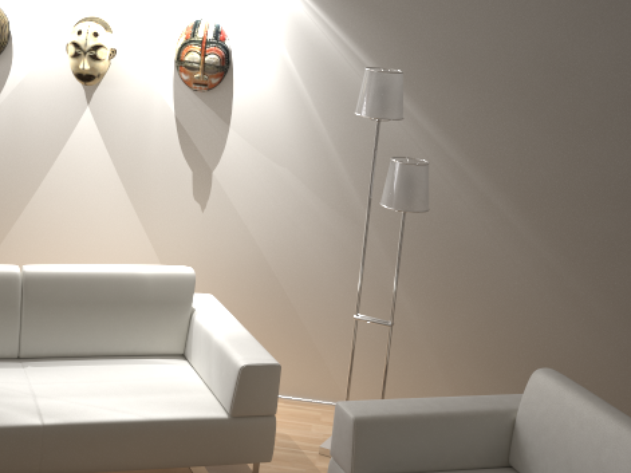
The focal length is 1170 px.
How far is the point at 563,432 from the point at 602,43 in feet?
6.62

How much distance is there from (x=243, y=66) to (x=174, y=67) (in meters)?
0.32

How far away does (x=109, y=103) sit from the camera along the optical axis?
18.0ft

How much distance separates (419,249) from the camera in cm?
558

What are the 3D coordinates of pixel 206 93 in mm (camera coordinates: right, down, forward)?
(-509, -670, 5455)

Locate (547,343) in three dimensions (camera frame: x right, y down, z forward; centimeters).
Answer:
(108, 49, 565)

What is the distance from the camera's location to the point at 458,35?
5.34m

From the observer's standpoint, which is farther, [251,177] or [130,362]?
[251,177]

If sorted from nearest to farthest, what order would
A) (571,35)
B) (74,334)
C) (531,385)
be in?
(531,385), (74,334), (571,35)

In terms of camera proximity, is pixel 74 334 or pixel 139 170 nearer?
pixel 74 334

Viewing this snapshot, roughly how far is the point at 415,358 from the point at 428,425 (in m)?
1.51

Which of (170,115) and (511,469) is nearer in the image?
(511,469)

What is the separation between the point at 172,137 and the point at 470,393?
6.08 feet

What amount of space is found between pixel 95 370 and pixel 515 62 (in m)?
2.31

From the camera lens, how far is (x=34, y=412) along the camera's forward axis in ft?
14.1

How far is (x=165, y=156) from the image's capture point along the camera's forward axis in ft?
18.2

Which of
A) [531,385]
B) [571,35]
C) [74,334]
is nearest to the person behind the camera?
[531,385]

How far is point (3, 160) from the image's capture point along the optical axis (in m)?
5.58

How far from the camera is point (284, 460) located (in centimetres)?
510

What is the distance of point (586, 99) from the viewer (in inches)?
212

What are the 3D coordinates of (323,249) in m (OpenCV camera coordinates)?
(0.04, 0.06, 5.60)

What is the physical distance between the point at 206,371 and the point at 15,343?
2.53 feet

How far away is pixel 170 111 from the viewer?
5486mm
